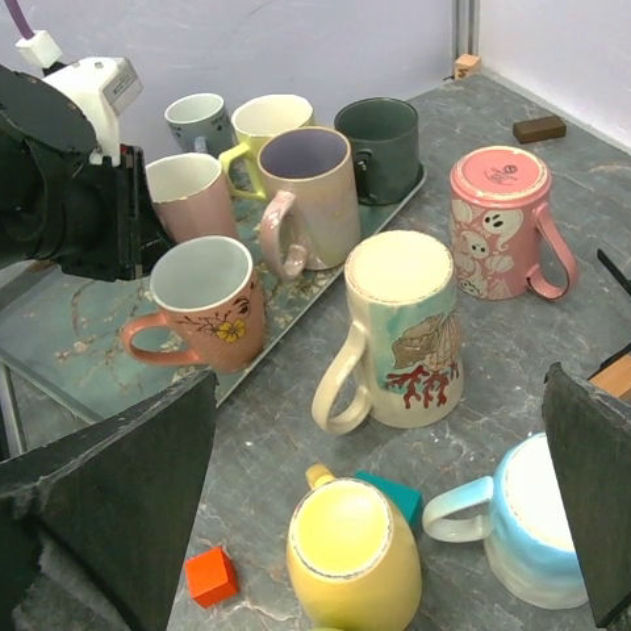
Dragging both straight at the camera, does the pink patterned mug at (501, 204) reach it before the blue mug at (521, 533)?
No
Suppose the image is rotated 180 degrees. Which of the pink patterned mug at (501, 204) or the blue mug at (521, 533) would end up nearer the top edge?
The blue mug
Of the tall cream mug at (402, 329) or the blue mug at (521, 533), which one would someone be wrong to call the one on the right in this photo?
The tall cream mug
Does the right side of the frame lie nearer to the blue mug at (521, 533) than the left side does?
Yes
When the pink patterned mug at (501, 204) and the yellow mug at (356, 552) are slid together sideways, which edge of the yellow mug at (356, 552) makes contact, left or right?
Right
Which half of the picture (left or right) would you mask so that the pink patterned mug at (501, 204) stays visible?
Left
